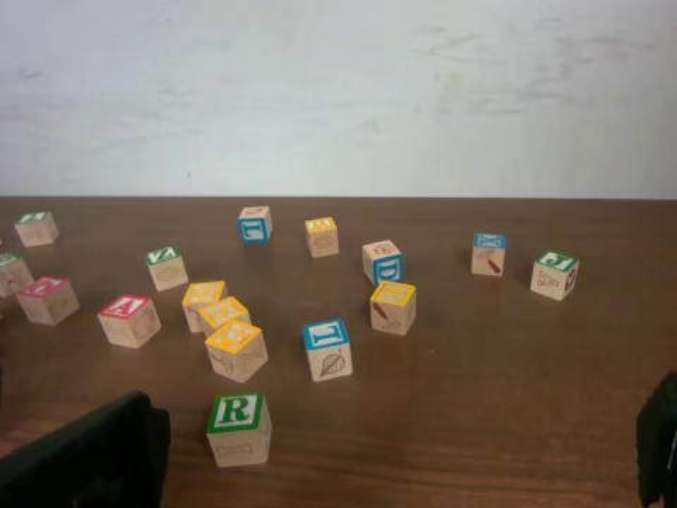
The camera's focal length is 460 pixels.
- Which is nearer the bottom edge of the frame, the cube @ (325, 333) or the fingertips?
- The fingertips.
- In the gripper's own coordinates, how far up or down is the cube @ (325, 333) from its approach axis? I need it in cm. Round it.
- 12 centimeters down.
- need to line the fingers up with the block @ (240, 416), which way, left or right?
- Left.
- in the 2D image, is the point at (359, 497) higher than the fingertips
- No.
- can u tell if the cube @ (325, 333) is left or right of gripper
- Left.
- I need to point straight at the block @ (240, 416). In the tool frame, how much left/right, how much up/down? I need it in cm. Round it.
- 8 centimeters left, then 13 centimeters down.
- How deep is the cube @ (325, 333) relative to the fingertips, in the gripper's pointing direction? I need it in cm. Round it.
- 21 centimeters.
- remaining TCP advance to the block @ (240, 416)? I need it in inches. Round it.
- 5 inches.
